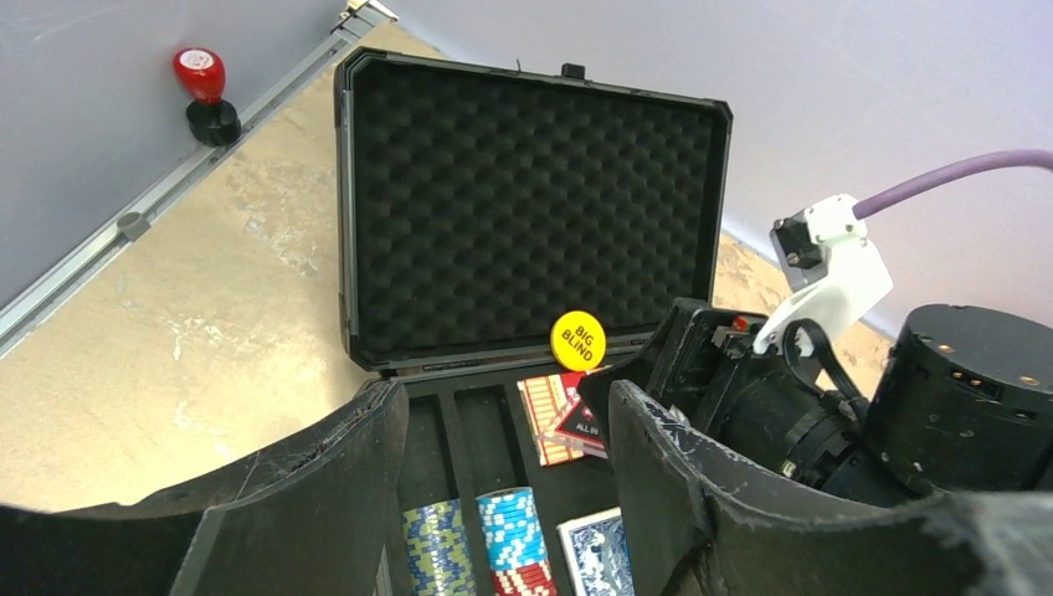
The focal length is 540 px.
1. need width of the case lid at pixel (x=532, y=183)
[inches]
I'd put it at 8.3 in.
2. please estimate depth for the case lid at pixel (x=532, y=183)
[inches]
16.6 in, roughly.
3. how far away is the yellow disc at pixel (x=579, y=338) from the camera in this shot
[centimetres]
It's roughly 44.2 cm from the lens.
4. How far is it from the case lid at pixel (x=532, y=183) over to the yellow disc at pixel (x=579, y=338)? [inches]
Close to 5.2 in.
